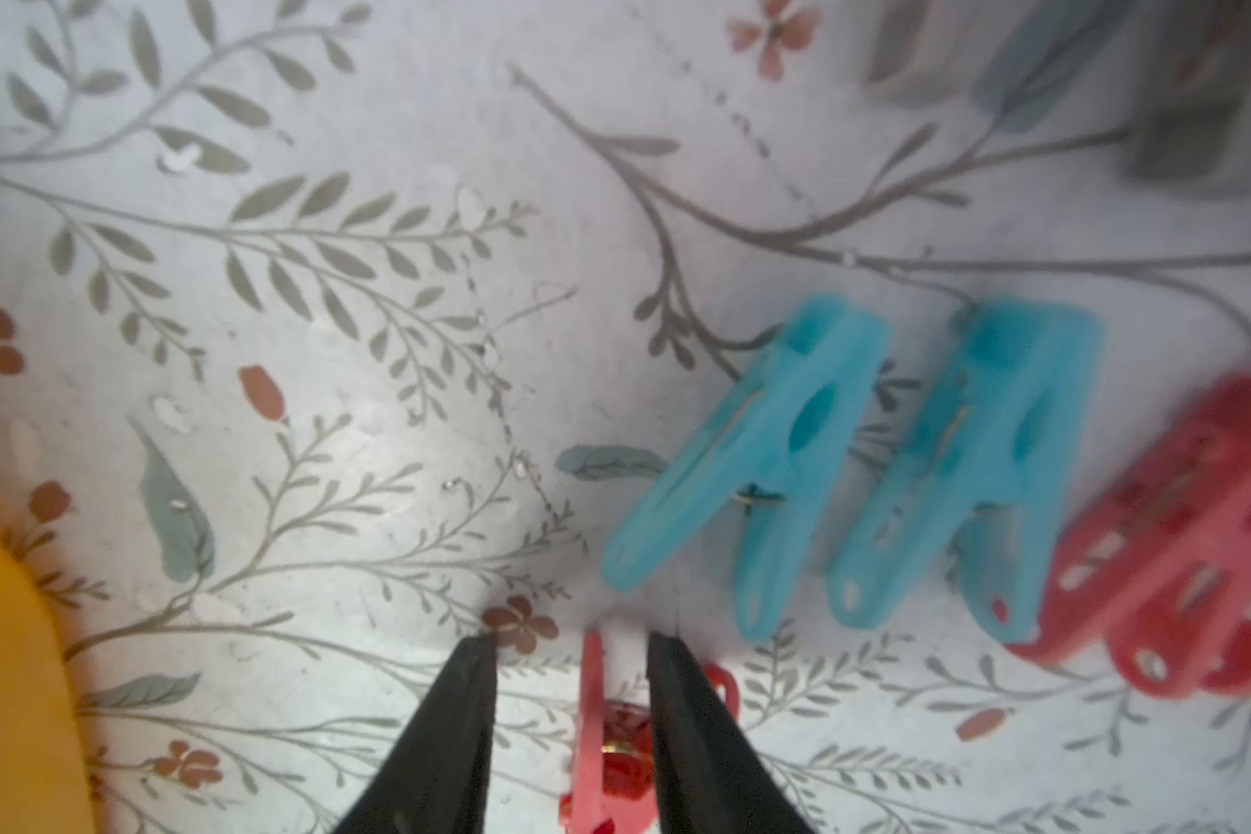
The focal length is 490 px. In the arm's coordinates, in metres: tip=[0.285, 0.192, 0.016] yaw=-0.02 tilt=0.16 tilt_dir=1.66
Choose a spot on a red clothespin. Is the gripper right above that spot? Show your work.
Red clothespin: at (610, 802)
Where the gripper would land: (572, 651)
Offset right in the picture ≈ 0.007 m
Offset up in the picture ≈ -0.025 m
Picture right, in the arm's axes = (cos(yaw), sin(yaw)) = (cos(-0.02), sin(-0.02)) = (1.000, -0.020)
Picture up, in the arm's axes = (-sin(yaw), cos(yaw)) = (0.020, 1.000)
Move = offset right × picture right + offset up × picture up = 0.007 × (1.000, -0.020) + (-0.025) × (0.020, 1.000) = (0.007, -0.025) m
Target = tip + move = (0.285, 0.192) + (0.007, -0.025) = (0.292, 0.167) m
Length of the move = √(0.007² + (-0.025)²) = 0.026 m
Lined up (within 0.02 m)? 0.026 ≥ 0.02, so no
